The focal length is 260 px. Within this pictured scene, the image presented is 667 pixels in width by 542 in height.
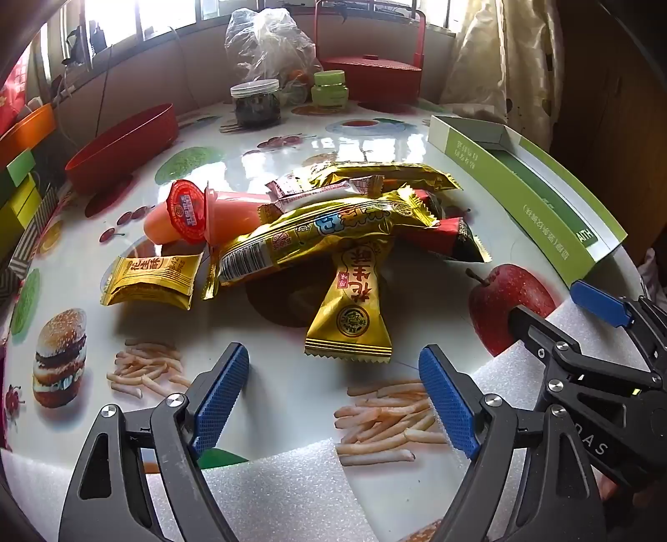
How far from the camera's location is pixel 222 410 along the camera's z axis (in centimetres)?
8.1

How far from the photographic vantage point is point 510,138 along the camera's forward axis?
0.264 meters

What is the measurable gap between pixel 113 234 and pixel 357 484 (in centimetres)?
26.9

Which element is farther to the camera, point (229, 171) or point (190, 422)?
point (229, 171)

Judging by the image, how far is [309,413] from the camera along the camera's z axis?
0.104 meters

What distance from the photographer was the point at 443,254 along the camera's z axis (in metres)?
0.141

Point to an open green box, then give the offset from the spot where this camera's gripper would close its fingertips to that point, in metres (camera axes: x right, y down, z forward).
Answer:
(538, 196), offset (0.167, -0.102, 0.017)

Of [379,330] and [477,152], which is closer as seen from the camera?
[379,330]

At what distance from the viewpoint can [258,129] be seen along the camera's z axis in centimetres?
28.7

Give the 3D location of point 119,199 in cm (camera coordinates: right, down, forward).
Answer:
(-24.4, -9.3, 21.0)

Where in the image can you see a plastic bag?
[267,46]

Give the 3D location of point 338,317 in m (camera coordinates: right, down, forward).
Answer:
(0.003, 0.017, 0.115)

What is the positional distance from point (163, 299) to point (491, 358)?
187mm

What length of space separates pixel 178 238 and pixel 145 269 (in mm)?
37

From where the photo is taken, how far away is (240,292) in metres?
0.140

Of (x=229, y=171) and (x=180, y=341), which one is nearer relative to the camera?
(x=180, y=341)

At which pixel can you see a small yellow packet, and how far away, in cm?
(152, 279), 11.9 cm

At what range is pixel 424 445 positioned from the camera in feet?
0.305

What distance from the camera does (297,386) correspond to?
11.1 centimetres

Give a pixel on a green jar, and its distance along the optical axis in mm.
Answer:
(330, 89), 309 mm

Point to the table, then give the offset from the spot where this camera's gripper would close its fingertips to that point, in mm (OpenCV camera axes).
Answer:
[342,138], offset (13, -197, 131)

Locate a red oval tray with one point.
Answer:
(125,144)

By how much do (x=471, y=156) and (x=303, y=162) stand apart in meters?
0.170
